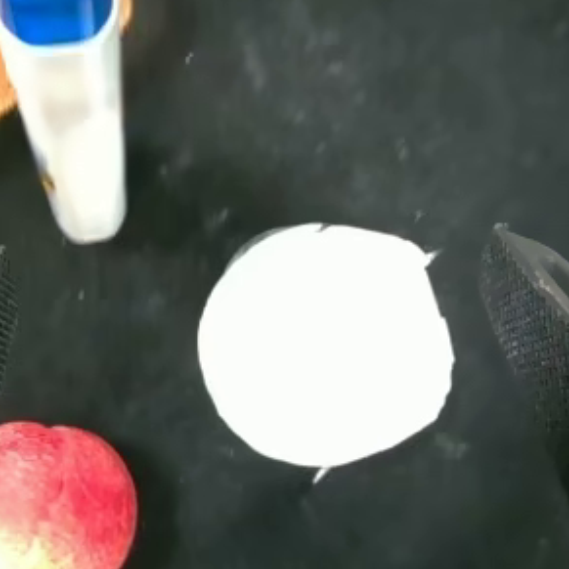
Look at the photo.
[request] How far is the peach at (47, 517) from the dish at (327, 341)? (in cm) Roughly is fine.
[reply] 13cm
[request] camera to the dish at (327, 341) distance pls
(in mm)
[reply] 262mm
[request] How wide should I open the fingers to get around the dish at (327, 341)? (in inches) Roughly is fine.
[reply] 4in
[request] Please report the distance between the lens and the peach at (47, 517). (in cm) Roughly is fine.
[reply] 20cm
